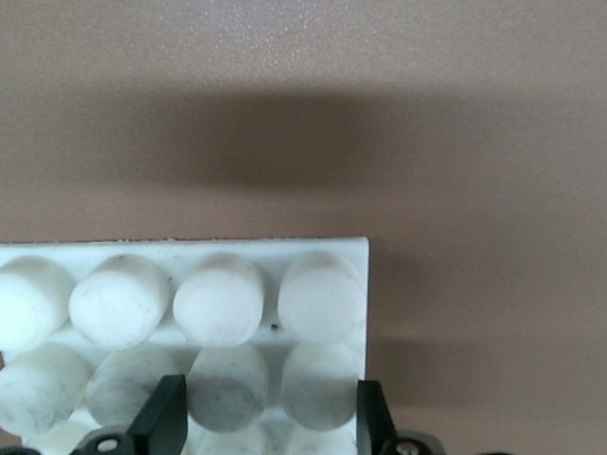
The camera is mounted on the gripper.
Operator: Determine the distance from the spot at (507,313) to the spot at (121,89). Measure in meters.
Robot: 0.150 m.
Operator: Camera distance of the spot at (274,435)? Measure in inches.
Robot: 6.9 in.
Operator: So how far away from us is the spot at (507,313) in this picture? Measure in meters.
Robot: 0.171 m.
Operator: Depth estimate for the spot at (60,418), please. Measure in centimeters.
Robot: 15.5 cm.
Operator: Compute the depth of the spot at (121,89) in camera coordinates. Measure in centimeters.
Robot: 14.9 cm.
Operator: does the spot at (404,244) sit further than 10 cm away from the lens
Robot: Yes.
